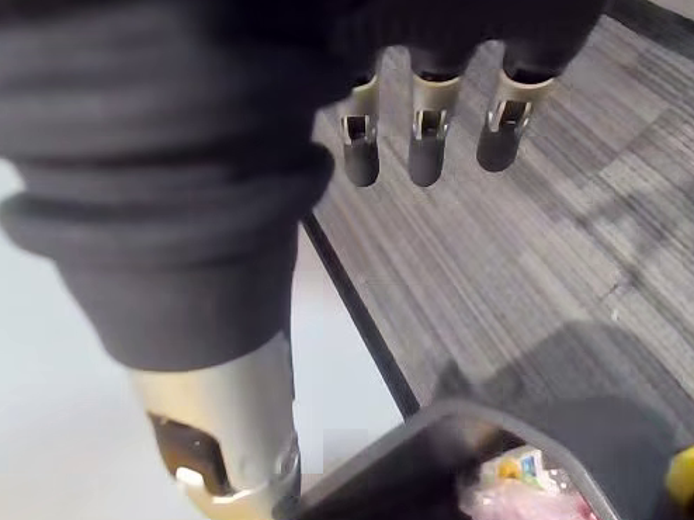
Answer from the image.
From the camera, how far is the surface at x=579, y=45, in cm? 9.2 centimeters
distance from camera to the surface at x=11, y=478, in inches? 13.2 inches
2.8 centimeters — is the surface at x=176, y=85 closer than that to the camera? No
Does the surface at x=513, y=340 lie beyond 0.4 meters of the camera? Yes
